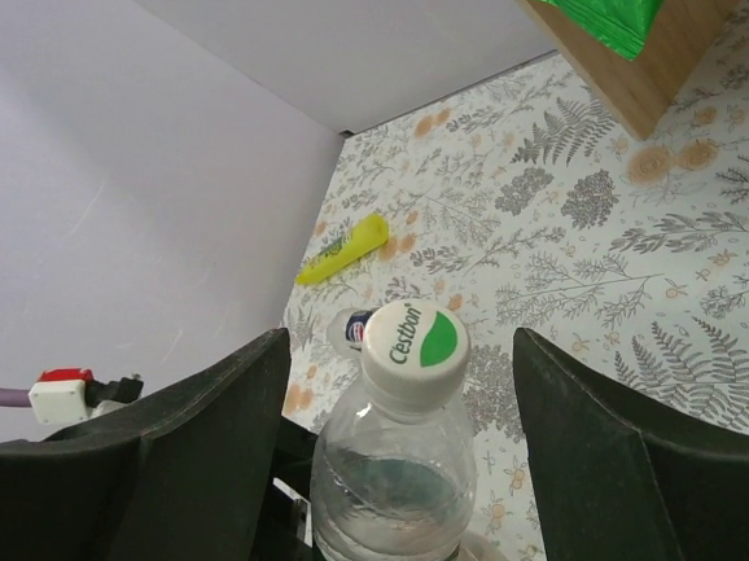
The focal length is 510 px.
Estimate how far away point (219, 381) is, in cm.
10.1
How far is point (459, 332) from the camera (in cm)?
14.8
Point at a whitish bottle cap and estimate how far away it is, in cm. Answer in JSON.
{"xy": [417, 342], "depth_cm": 14.5}
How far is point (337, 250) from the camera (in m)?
0.752
